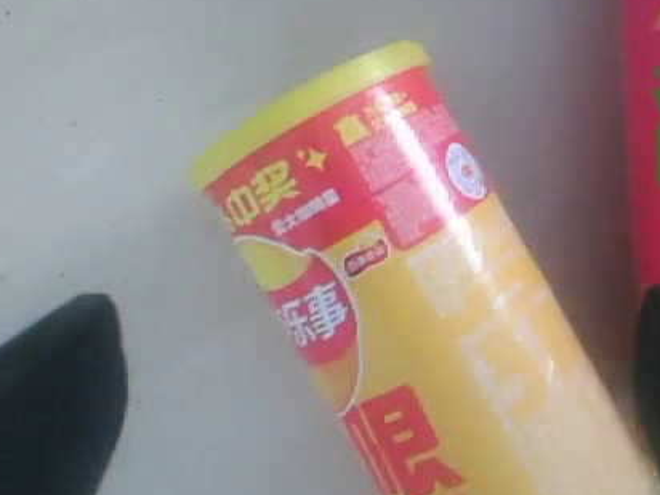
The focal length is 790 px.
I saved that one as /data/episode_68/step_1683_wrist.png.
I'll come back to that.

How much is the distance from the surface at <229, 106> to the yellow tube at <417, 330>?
Roughly 4.1 inches
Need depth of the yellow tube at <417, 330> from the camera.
Roughly 6.6 inches
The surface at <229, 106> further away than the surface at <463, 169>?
Yes
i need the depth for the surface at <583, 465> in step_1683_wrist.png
Roughly 6.7 inches
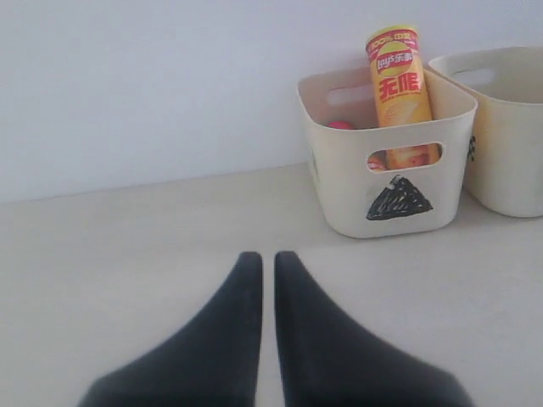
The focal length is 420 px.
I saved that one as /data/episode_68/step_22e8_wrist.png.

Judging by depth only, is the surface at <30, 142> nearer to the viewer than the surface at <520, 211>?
No
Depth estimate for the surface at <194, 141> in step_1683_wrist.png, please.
Roughly 9.5 inches
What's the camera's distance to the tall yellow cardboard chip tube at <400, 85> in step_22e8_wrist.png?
Roughly 20.9 inches
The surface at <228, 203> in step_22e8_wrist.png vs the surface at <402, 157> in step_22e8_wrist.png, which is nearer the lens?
The surface at <402, 157> in step_22e8_wrist.png
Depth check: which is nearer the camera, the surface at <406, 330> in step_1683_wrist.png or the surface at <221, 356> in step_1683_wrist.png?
The surface at <406, 330> in step_1683_wrist.png
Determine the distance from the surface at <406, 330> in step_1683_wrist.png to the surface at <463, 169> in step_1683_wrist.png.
Roughly 1.5 inches
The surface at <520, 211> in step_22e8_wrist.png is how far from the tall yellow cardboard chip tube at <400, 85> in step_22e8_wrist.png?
Roughly 8.0 inches
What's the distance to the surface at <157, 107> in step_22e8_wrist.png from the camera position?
Roughly 24.5 inches
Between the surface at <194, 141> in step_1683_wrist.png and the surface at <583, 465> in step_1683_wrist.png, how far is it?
Roughly 5.6 inches
